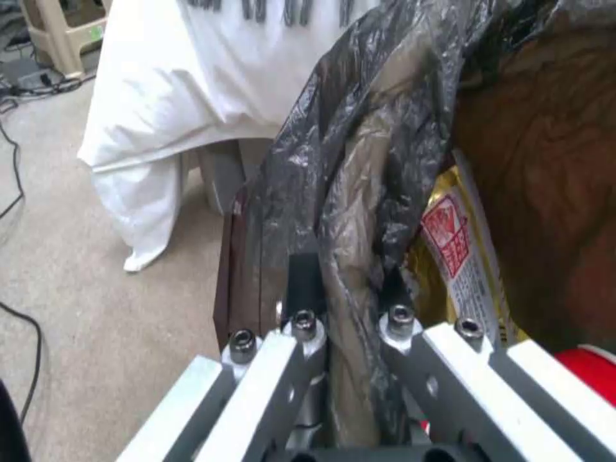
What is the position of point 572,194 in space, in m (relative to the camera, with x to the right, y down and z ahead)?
(0.164, -0.018, 0.189)

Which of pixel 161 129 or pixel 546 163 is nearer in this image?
pixel 546 163

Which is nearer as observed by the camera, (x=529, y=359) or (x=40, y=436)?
(x=529, y=359)

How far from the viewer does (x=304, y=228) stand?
0.129m

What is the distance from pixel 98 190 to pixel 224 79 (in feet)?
1.028

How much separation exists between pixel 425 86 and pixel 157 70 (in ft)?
1.843

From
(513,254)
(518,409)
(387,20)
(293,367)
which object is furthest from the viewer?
(513,254)

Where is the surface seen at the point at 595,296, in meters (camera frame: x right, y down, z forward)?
(0.189, 0.031, 0.202)

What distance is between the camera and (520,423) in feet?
0.203

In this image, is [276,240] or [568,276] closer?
[276,240]

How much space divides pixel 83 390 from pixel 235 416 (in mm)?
643

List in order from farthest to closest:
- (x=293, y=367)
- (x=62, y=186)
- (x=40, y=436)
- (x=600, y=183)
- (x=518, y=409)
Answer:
(x=62, y=186) → (x=40, y=436) → (x=600, y=183) → (x=293, y=367) → (x=518, y=409)

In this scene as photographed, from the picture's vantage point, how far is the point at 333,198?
0.352 ft

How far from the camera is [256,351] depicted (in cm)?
9.6

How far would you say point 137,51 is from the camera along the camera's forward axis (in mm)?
540

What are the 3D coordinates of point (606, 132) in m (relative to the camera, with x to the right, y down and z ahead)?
(0.163, -0.041, 0.167)

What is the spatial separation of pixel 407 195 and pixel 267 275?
0.069 meters

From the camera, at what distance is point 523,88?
0.548 ft

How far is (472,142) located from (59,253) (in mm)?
927

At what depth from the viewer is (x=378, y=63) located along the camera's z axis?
0.374 ft

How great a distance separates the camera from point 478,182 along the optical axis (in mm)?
212

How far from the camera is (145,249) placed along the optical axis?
713 millimetres

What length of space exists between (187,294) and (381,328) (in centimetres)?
63.6
